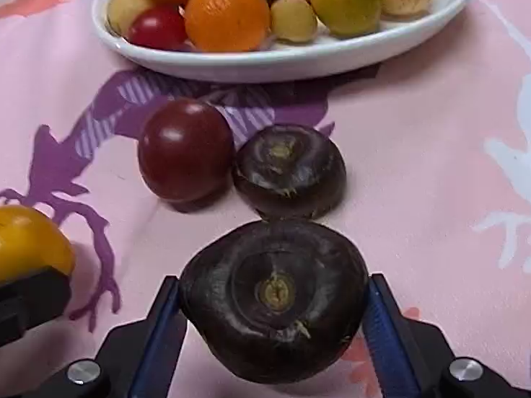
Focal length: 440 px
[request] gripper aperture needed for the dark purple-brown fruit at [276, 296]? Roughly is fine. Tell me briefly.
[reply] Maybe 5 centimetres.
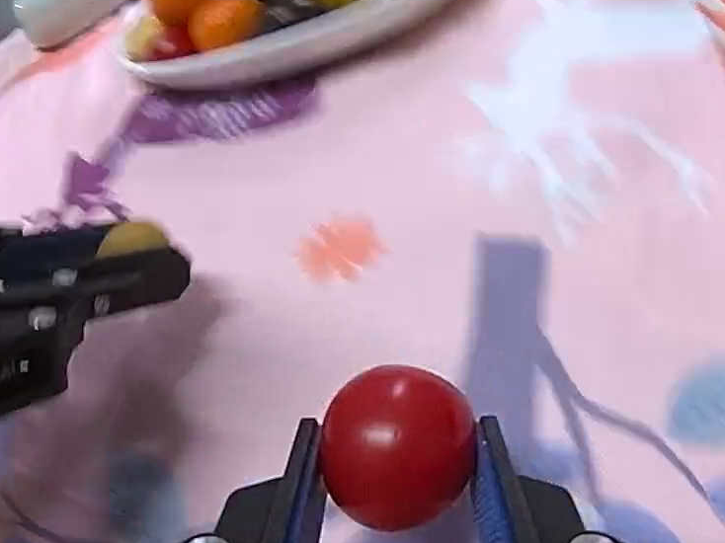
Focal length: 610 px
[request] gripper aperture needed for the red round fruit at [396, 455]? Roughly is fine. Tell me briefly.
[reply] Maybe 3 centimetres.
